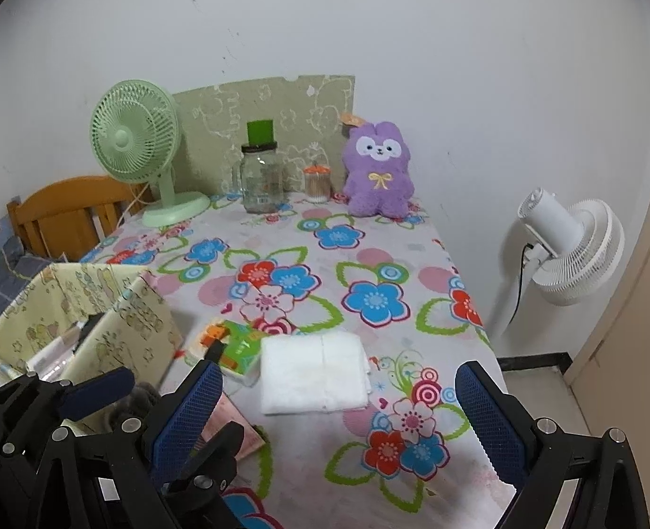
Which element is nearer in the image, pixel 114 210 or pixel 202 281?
pixel 202 281

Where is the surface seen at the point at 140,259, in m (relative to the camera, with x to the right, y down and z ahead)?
(-0.326, -0.014, 0.439)

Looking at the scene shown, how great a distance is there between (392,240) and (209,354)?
336mm

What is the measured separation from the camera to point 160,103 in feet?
1.310

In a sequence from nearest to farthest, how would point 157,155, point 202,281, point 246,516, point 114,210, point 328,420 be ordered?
point 246,516
point 328,420
point 202,281
point 157,155
point 114,210

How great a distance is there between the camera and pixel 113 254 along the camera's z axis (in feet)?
1.513

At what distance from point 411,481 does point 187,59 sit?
0.845m

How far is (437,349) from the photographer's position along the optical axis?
26.9cm

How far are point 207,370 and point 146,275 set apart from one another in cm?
17.2

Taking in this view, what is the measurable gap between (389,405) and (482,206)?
62.5cm

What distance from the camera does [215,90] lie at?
56.5cm

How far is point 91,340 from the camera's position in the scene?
153 mm

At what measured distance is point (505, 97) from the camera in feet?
1.660

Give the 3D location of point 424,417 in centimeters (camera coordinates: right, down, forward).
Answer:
(8.1, 12.5, 20.6)

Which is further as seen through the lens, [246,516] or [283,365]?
[283,365]

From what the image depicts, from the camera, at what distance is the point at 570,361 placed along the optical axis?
906 millimetres

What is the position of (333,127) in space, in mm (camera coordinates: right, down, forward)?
(17, -308, 603)

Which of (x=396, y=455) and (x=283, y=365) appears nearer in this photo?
(x=396, y=455)

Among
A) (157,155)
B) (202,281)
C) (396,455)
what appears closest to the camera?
(396,455)

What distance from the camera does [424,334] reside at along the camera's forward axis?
0.288m

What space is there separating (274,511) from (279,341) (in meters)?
0.142

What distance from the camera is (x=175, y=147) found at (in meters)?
0.471

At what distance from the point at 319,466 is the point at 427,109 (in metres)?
0.669
